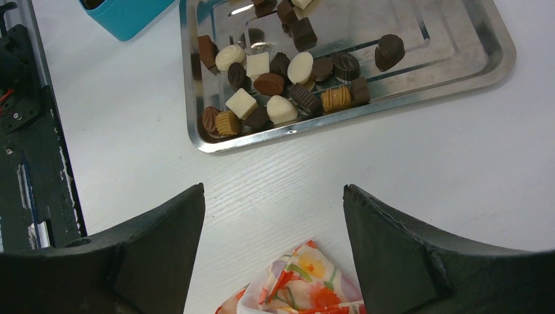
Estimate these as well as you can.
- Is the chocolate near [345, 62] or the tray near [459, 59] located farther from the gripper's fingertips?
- the tray
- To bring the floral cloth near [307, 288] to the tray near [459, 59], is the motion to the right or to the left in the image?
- right
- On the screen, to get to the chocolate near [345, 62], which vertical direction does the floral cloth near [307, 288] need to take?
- up
